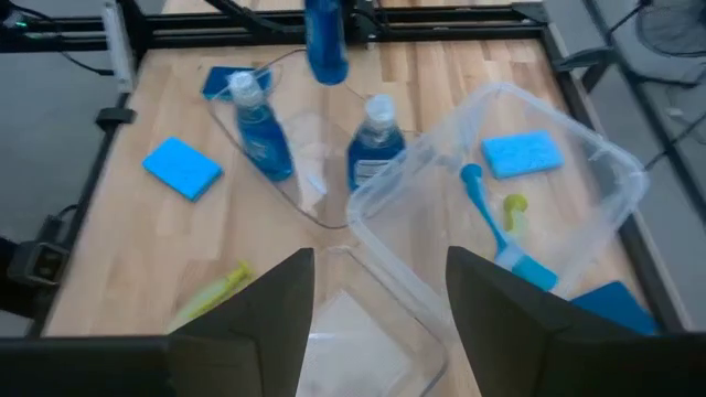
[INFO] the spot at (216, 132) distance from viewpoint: 56.4 centimetres
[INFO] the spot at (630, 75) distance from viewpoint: 176.6 centimetres
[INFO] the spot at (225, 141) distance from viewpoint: 55.5 centimetres
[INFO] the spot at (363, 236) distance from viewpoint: 32.1 centimetres
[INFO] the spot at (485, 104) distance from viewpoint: 41.3 centimetres
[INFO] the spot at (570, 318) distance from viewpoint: 6.3 centimetres
